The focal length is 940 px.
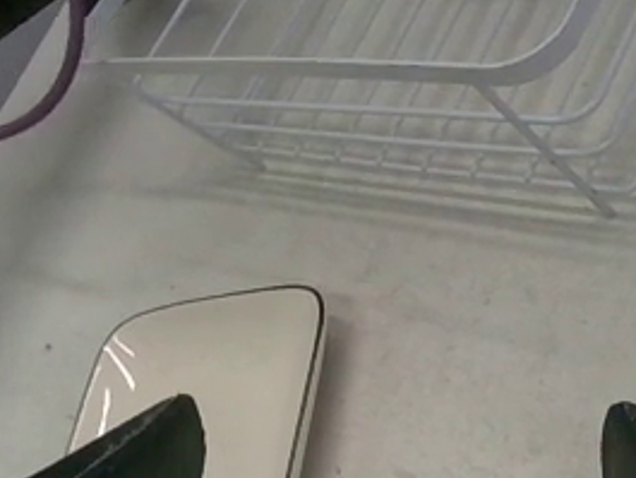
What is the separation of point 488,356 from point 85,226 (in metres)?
0.354

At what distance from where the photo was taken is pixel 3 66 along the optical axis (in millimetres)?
876

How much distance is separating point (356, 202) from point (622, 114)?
0.486 feet

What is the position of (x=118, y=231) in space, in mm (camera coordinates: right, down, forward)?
(-126, -3, 628)

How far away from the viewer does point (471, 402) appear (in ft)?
1.273

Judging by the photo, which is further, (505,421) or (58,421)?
(58,421)

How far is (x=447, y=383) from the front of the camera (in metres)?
0.401

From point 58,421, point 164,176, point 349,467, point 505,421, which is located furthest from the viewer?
point 164,176

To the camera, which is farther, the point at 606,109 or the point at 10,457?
the point at 10,457

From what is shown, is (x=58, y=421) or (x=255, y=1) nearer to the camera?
(x=58, y=421)

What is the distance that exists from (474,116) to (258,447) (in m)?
0.187

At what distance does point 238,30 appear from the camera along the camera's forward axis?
661 millimetres

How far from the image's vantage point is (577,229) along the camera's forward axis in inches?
15.69

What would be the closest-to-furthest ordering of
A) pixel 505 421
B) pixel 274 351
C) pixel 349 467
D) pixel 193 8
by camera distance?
1. pixel 505 421
2. pixel 349 467
3. pixel 274 351
4. pixel 193 8

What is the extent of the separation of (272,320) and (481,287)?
0.340 ft

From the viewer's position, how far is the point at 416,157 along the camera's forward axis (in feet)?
1.596

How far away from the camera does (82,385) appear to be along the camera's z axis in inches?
22.46

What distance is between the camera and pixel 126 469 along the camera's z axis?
0.379ft

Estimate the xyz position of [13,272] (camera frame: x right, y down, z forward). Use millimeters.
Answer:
(-211, 25, 690)

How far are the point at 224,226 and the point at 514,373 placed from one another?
0.760ft

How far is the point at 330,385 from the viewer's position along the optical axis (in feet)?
1.458

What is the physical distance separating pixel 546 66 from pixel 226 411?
9.43 inches

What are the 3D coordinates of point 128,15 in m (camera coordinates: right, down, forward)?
(-0.146, -0.173, 0.777)
